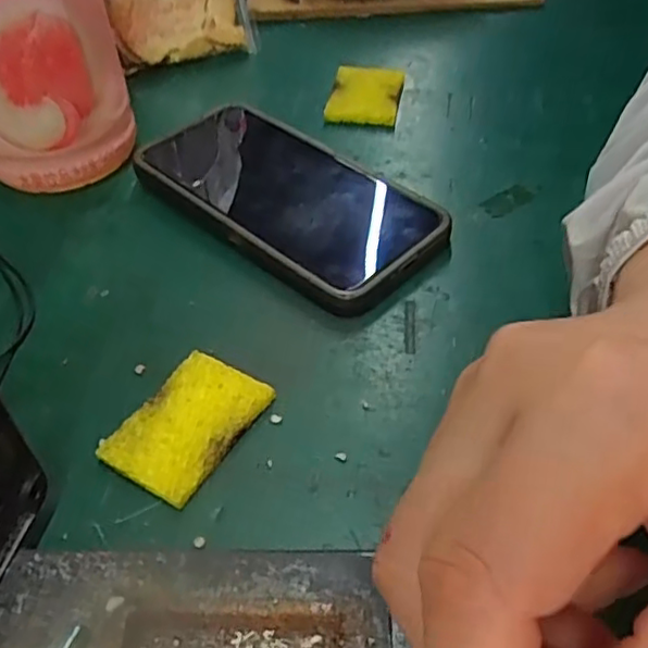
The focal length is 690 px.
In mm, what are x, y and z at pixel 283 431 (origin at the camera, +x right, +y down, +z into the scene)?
(-15, 39, 254)

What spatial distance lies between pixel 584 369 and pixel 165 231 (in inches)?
10.12

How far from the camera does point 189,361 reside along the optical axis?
272mm

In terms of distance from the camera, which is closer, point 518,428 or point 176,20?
point 518,428

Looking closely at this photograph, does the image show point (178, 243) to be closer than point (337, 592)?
No

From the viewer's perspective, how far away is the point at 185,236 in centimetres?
33.3

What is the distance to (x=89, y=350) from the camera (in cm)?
28.5

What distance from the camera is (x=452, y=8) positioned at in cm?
49.1

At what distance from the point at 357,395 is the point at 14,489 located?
0.122 meters

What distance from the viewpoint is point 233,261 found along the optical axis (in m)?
0.319

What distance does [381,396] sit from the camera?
0.265 m

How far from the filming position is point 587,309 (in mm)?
233

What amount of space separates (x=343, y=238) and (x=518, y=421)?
0.198 meters

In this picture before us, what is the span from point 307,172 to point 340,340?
0.335 ft

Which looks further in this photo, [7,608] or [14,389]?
[14,389]

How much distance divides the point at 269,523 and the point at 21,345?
0.447ft

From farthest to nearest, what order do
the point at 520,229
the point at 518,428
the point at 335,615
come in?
the point at 520,229, the point at 335,615, the point at 518,428

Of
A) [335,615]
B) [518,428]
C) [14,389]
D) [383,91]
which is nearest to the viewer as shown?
[518,428]

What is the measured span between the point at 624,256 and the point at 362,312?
4.50 inches

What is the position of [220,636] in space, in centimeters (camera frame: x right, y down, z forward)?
(-3.0, 9.2, 20.3)

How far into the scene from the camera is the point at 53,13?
30.1cm

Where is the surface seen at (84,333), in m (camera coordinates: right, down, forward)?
(-0.101, 0.004, 0.291)

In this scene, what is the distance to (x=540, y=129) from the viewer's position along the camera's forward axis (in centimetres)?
39.6
